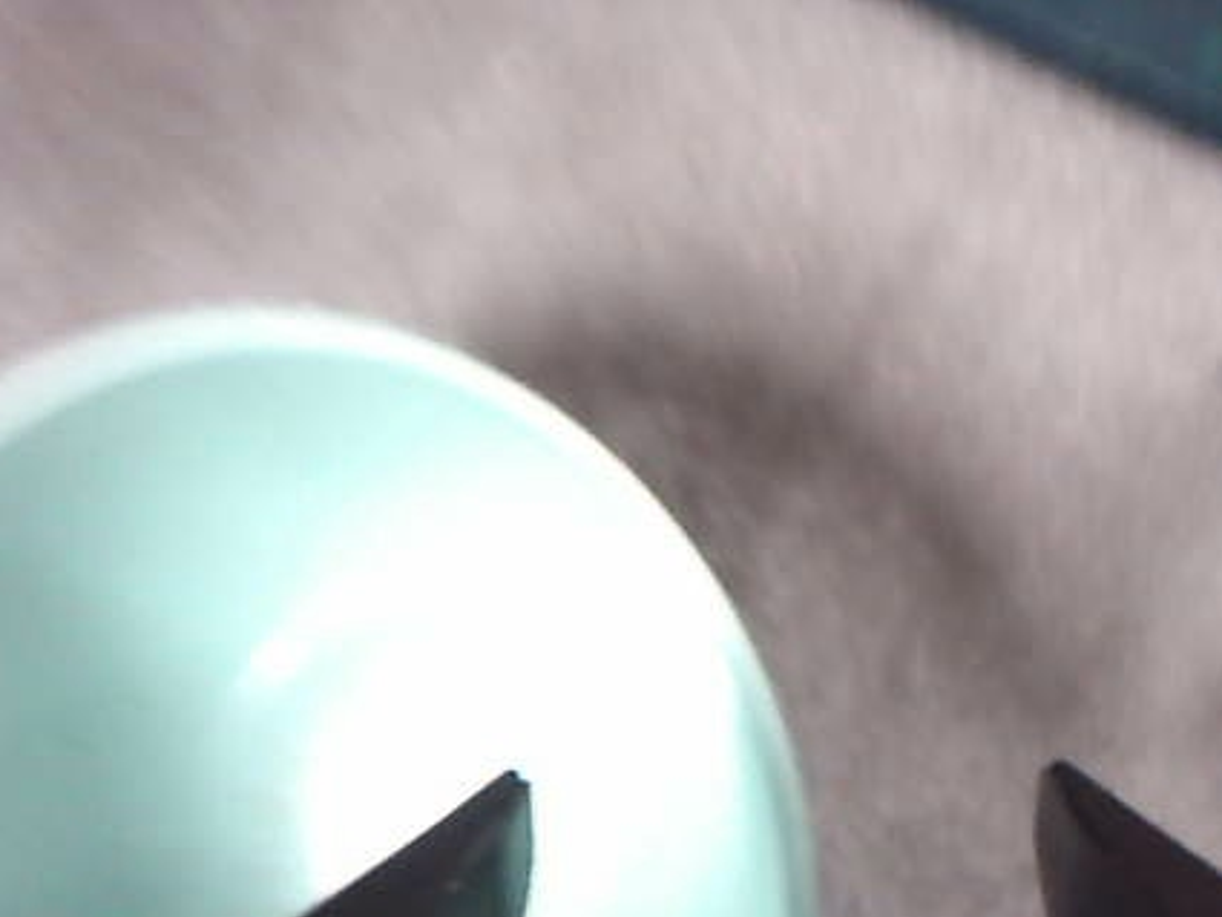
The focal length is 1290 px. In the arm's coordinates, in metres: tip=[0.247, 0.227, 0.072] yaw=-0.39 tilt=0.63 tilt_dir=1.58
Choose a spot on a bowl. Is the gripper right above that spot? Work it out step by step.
Bowl: at (222, 590)
Going straight down, the gripper lands at: (882, 798)
Gap right in the image ~ -0.085 m
Gap up in the image ~ 0.027 m
Image right, in the arm's axes = (cos(yaw), sin(yaw)) = (cos(-0.39), sin(-0.39)) = (0.925, -0.380)
Image up, in the arm's axes = (-sin(yaw), cos(yaw)) = (0.380, 0.925)
Move = gap right * image right + gap up * image up = -0.085 * (0.925, -0.380) + 0.027 * (0.380, 0.925) = (-0.068, 0.057) m
New position = tip + move = (0.247, 0.227) + (-0.068, 0.057) = (0.179, 0.284) m
Length of the move = sqrt((-0.068)**2 + 0.057**2) = 0.089 m
Lined up (within 0.02 m)? 0.089 >= 0.02, so no
